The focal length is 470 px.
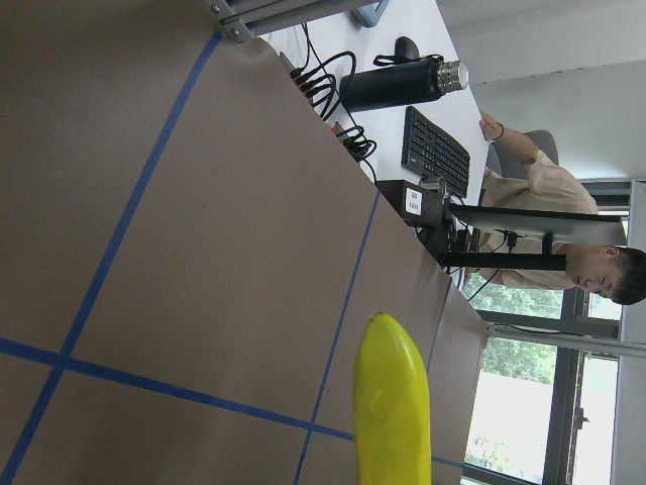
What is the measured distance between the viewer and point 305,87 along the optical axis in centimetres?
73.6

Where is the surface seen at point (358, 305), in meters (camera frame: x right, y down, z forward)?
(0.060, 0.102, 0.779)

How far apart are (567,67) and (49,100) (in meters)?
2.25

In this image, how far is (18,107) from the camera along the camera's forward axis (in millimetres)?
351

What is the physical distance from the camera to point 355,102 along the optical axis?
0.88 meters

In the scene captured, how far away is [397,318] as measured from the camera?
35.53 inches

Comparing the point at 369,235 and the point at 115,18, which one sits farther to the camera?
the point at 369,235

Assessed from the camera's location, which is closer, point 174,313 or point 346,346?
point 174,313

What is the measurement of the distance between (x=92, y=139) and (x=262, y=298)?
0.27 meters

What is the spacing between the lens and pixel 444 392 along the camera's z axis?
1.14 metres

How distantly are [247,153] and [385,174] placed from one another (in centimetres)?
54.6

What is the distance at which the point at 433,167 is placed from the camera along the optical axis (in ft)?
4.08

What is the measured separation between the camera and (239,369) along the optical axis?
0.56 metres

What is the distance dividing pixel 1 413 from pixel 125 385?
0.337 feet

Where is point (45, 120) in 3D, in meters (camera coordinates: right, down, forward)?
(-0.218, -0.097, 0.367)

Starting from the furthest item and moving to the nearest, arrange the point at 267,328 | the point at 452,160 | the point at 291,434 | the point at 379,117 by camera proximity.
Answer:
1. the point at 452,160
2. the point at 379,117
3. the point at 291,434
4. the point at 267,328

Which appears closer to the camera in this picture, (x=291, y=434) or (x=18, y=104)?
(x=18, y=104)

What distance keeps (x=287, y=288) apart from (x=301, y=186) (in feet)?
0.46

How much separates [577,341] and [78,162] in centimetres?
130.1

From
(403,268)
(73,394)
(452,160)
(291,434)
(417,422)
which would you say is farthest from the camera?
(452,160)

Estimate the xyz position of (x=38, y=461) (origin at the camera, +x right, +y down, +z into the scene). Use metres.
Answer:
(-0.227, 0.173, 0.372)

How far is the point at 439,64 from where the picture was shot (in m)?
0.80

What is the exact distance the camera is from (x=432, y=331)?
1.05 meters
